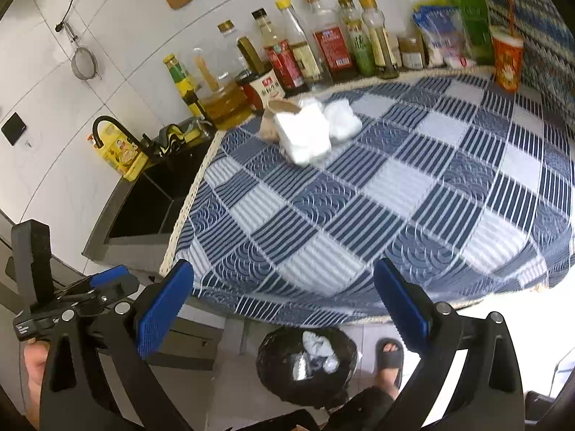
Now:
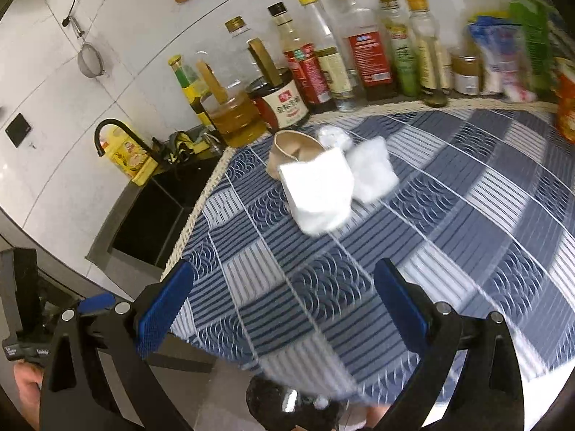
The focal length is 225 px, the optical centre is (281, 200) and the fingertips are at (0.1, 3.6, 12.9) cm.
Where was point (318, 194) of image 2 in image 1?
[306, 133]
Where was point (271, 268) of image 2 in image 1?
[273, 199]
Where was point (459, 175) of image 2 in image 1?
[409, 118]
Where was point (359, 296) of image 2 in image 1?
[348, 201]
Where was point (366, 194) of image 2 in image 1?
[339, 132]
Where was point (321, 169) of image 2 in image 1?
[306, 117]
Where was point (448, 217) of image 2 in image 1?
[404, 143]
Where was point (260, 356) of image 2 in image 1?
[277, 264]
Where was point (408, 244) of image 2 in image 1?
[376, 162]
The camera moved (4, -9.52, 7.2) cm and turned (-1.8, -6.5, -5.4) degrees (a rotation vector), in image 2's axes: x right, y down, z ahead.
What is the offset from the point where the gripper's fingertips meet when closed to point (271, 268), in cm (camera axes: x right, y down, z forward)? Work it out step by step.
Match in image 1: (273, 199)
Lens distortion: small
Without the rotation = (273, 199) rotated by (1.8, 6.5, 5.4) degrees = (299, 192)
Parallax in y = 192 - 268 = -76 px
Pixels from centre = 192 - 200 = -8 px
Depth = (focal length × move down - pixels from centre × move ahead) / parallax = (225 × (-9.52) - (-8) × 7.2) / (-76) = (-2142 - (-57.6)) / (-76) = -2084.4 / (-76) = 27.4 cm
Right of the camera ≈ -1.4 cm
Down from the camera ≈ 8.6 cm
From the fingertips = (right, down, depth) - fingertips = (-1.4, 8.6, 27.4) - (0.1, 3.6, 12.9) = (-1.5, 5.0, 14.5) cm
If I closed now, would that point be between the fingertips? no
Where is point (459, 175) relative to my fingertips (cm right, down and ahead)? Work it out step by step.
Match in image 1: (409, 118)
Lens distortion: too large to triangulate
Depth ≈ 21.6 cm
Right of the camera ≈ 22.5 cm
Down from the camera ≈ -3.2 cm
From the fingertips = (right, down, depth) - fingertips = (22.5, -3.2, 21.6) - (0.1, 3.6, 12.9) = (22.4, -6.8, 8.7) cm
If I closed now, would that point be between the fingertips? no
